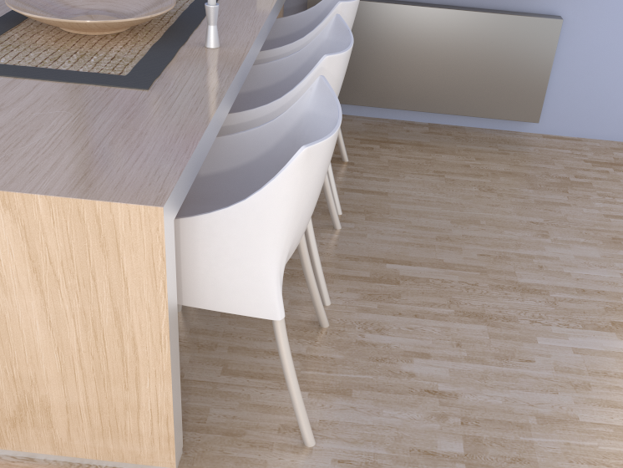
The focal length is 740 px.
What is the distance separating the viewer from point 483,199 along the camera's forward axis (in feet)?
9.97

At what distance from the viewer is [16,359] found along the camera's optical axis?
160 cm

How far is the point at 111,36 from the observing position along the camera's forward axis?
222cm

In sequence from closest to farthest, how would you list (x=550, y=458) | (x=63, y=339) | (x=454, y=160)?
1. (x=63, y=339)
2. (x=550, y=458)
3. (x=454, y=160)

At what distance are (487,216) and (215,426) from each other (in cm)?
151

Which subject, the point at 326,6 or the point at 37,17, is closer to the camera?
the point at 37,17

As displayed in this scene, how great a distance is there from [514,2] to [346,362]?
207cm

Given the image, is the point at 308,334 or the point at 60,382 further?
the point at 308,334

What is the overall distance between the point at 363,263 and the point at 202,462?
1008 mm

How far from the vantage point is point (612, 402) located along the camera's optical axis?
2041mm

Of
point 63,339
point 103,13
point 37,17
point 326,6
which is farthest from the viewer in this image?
point 326,6

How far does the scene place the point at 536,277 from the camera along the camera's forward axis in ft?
8.39

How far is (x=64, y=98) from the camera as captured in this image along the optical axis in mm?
1792

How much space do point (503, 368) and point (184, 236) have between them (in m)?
1.07

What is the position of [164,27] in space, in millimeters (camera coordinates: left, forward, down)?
(458, 2333, -643)

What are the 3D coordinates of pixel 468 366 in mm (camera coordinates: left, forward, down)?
(-457, 2137, 384)

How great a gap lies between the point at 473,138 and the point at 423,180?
57 cm

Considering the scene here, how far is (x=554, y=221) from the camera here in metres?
2.91

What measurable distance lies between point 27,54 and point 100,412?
3.30ft

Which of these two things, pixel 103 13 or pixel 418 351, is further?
pixel 103 13

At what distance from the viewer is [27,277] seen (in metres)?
1.49

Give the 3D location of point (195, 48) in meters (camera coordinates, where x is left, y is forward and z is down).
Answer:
(0.34, 2.19, -0.54)

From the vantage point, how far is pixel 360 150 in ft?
11.1
